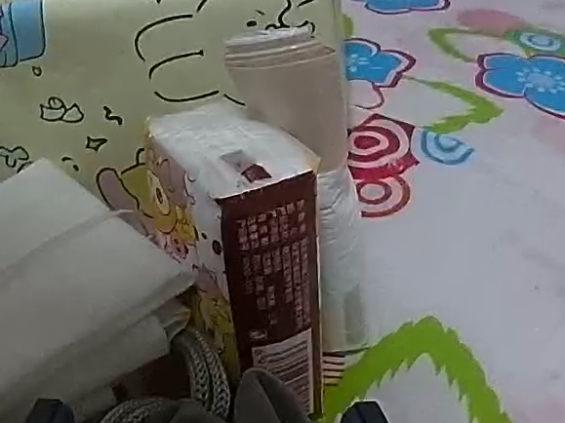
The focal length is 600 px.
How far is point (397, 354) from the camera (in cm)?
16.6
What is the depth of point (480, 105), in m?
0.27
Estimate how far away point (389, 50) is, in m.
0.33
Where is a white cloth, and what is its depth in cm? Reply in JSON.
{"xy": [28, 295], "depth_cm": 13.6}
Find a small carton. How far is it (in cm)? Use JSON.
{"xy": [229, 186], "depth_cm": 11.2}
